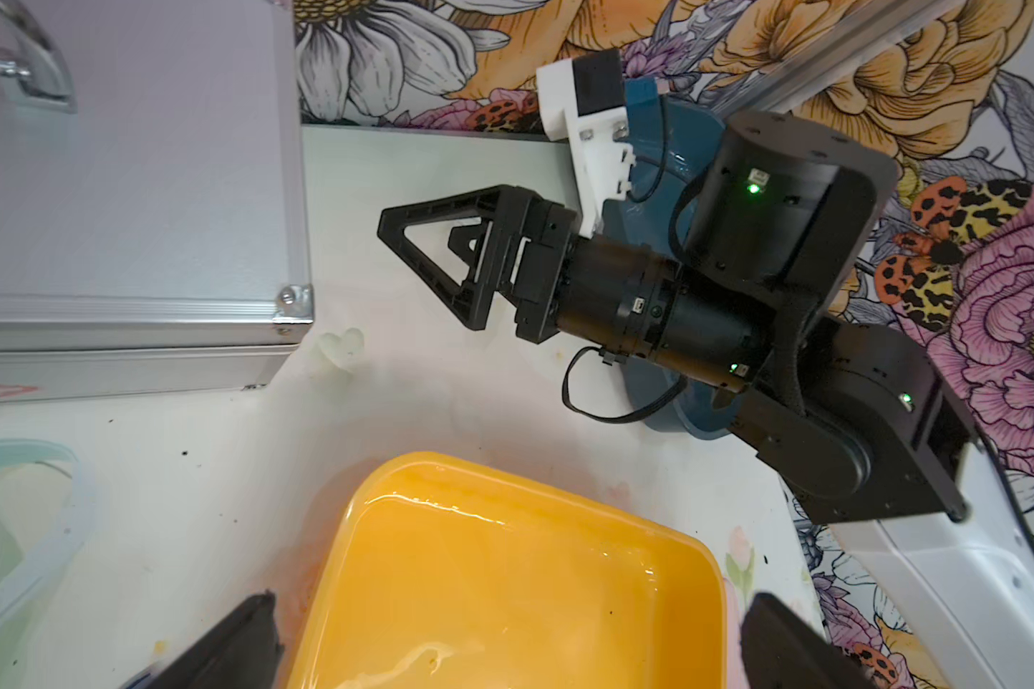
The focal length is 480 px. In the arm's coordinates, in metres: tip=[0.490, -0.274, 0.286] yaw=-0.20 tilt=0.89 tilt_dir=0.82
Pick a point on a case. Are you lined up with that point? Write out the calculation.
Case: at (74, 213)
Where the gripper would land, going straight down: (289, 525)
Offset right in the picture: about -0.104 m
Offset up in the picture: about 0.110 m
Picture right, in the arm's axes = (cos(yaw), sin(yaw)) = (cos(-0.20), sin(-0.20)) = (0.980, -0.199)
Picture up, in the arm's axes = (-sin(yaw), cos(yaw)) = (0.199, 0.980)
Move = offset right * picture right + offset up * picture up = -0.104 * (0.980, -0.199) + 0.110 * (0.199, 0.980) = (-0.080, 0.128) m
New position = tip + move = (0.490, -0.274) + (-0.080, 0.128) = (0.410, -0.146) m
Length of the move = sqrt((-0.080)^2 + 0.128^2) = 0.151 m
Lined up (within 0.02 m)? 0.151 >= 0.02, so no
